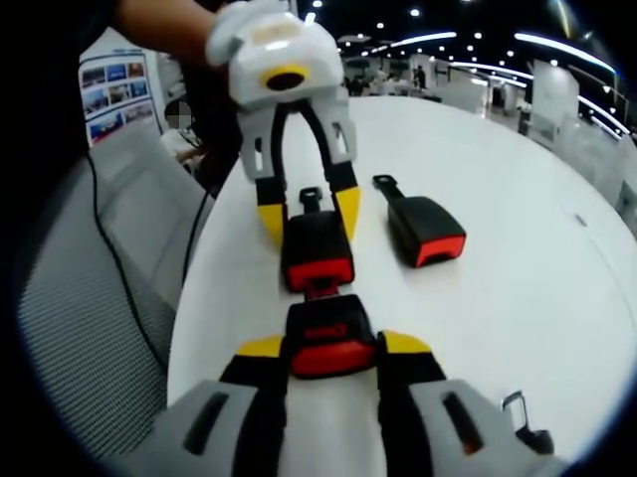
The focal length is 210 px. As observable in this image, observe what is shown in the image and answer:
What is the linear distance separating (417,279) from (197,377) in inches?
7.27

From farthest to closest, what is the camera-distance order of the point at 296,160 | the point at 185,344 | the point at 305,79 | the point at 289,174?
the point at 296,160, the point at 289,174, the point at 185,344, the point at 305,79

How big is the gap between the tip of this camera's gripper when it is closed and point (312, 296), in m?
0.03

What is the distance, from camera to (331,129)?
14.9 centimetres

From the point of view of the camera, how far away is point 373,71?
153.15 inches

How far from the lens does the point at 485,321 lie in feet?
0.38

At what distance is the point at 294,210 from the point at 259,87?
0.497 ft

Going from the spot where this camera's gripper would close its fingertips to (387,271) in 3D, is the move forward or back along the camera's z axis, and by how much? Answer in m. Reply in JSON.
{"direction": "forward", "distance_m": 0.037}

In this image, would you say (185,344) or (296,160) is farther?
(296,160)

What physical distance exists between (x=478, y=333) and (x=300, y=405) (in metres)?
0.13

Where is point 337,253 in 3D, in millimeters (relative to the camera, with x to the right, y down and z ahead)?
(8, 7, 141)

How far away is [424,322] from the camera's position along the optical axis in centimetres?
12.7

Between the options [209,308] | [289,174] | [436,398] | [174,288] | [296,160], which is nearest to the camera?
[436,398]

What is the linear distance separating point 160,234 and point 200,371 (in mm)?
164

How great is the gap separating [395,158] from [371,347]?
1.034ft

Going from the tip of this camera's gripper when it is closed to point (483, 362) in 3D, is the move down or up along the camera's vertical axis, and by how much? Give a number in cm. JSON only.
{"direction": "down", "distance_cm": 1.9}

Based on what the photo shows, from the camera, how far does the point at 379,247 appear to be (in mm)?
182

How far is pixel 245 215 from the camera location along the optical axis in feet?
0.81

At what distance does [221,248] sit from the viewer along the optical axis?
0.674ft

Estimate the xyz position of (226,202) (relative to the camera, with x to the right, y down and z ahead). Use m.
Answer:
(-0.145, -0.061, 0.280)

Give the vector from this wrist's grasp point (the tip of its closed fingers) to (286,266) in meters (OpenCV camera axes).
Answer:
(-0.031, -0.046, 0.015)

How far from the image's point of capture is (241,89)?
0.322 ft

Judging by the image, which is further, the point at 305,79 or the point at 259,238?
the point at 259,238

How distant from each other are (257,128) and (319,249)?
0.11 metres

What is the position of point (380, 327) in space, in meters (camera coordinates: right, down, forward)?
(0.037, 0.056, 0.130)

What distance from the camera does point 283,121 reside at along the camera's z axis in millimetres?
156
